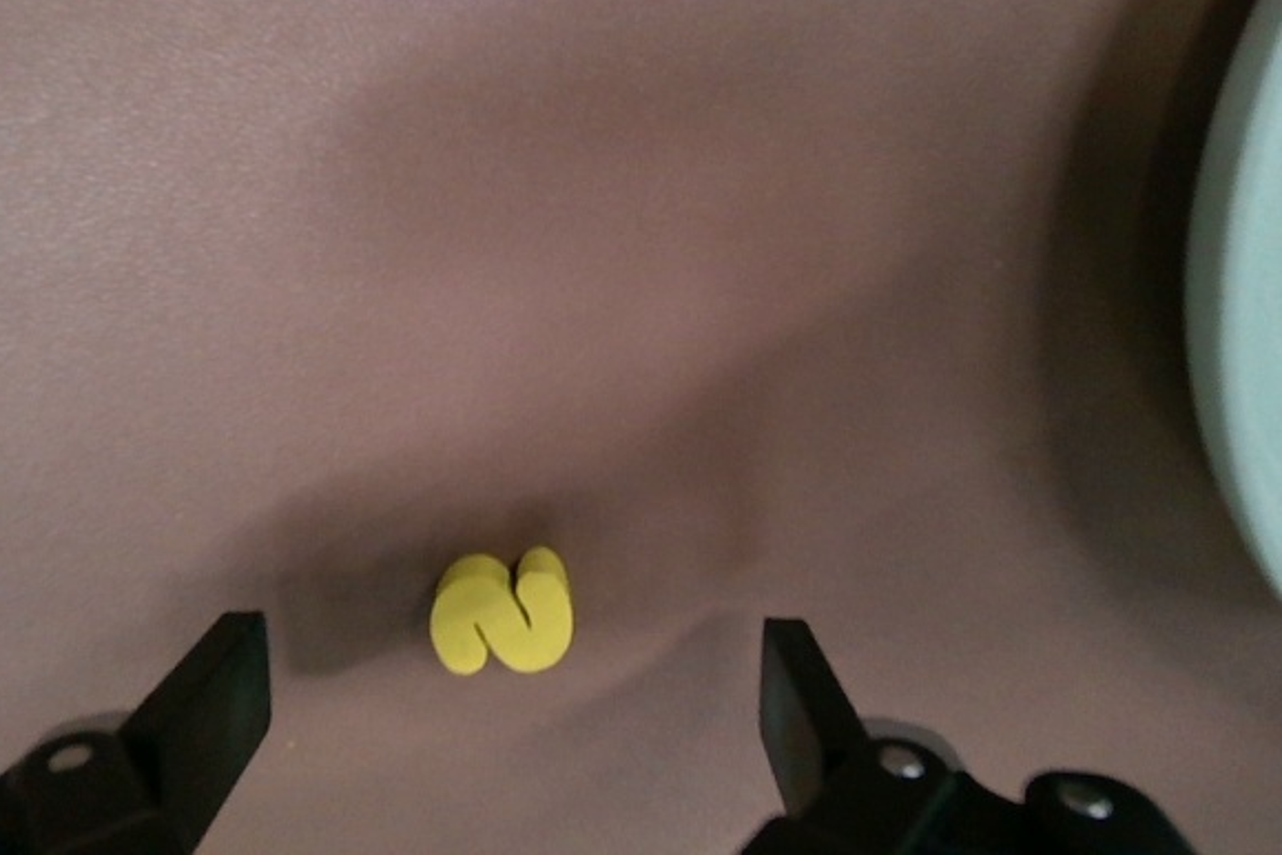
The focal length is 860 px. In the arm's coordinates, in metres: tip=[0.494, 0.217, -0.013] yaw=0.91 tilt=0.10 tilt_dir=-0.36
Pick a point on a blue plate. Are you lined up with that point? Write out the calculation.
Blue plate: at (1234, 229)
Where the gripper would land: (522, 638)
Error right in the picture ≈ 0.098 m
Error up in the picture ≈ 0.080 m
Picture right, in the arm's axes = (cos(yaw), sin(yaw)) = (cos(0.91), sin(0.91)) = (0.614, 0.790)
Picture up, in the arm's axes = (-sin(yaw), cos(yaw)) = (-0.790, 0.614)
Move = error right * picture right + error up * picture up = 0.098 * (0.614, 0.790) + 0.080 * (-0.790, 0.614) = (-0.003, 0.127) m
Goal = tip + move = (0.494, 0.217) + (-0.003, 0.127) = (0.491, 0.344) m
Distance to move = sqrt((-0.003)^2 + 0.127^2) = 0.127 m
Lined up (within 0.02 m)? 0.127 >= 0.02, so no
